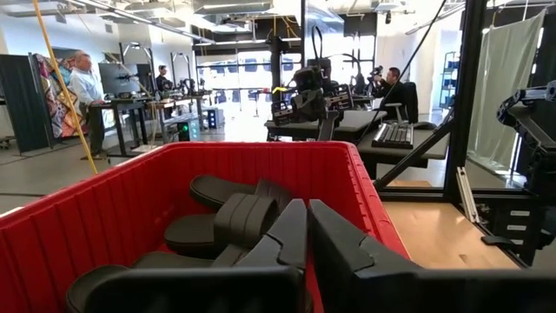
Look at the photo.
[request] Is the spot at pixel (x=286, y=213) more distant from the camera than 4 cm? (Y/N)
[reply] Y
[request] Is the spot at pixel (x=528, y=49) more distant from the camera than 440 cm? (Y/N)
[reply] N
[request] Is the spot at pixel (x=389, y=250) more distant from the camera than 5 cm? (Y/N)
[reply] Y
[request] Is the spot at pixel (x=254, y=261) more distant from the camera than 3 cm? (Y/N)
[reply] Y
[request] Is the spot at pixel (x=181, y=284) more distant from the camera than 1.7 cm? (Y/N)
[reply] Y
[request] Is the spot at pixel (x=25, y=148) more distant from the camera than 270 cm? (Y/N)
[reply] Y
